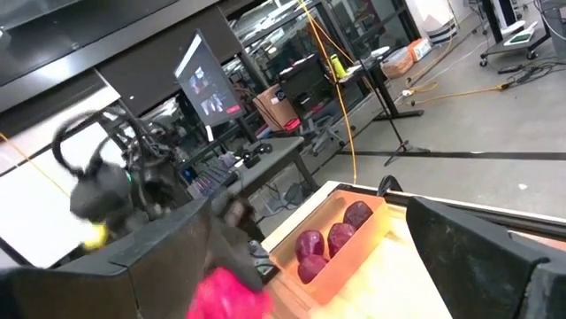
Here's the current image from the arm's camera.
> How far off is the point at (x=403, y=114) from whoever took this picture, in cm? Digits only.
340.1
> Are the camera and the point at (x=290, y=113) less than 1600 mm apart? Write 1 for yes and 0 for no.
0
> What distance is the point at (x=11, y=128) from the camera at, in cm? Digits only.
267.2
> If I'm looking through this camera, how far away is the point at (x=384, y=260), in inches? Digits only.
22.3
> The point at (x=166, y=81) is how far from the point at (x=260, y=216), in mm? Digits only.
1856
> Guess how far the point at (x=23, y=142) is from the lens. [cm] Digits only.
272.3
